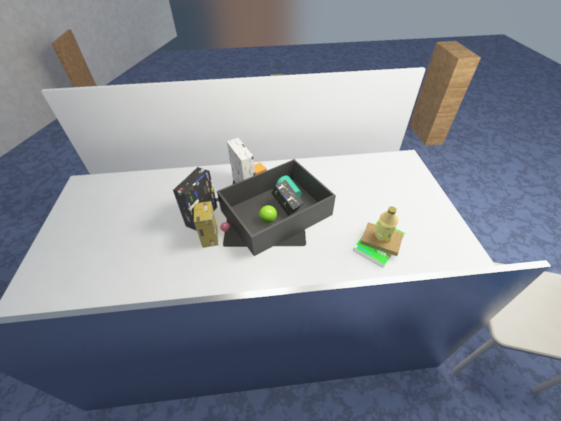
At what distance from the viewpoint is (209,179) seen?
4.124 ft

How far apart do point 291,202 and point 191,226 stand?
1.416 ft

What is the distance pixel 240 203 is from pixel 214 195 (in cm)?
13.2

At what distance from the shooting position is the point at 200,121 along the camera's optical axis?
159.8 centimetres

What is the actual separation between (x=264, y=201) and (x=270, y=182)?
0.095 metres

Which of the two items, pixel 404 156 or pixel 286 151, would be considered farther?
pixel 286 151

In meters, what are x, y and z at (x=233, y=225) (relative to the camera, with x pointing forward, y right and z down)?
(1.277, -0.194, 0.063)

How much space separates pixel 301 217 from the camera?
1219 mm

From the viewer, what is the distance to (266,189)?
1.447 m

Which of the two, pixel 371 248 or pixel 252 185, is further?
pixel 252 185

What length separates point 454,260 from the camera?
1178 mm

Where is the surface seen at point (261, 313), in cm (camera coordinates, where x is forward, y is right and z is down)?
(97.0, -5.9, 32.8)

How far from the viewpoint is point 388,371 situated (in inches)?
63.17

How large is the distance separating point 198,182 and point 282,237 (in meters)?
0.399

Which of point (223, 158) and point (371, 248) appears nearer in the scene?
point (371, 248)

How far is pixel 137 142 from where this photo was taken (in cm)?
164.9

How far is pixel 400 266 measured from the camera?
1.161 meters
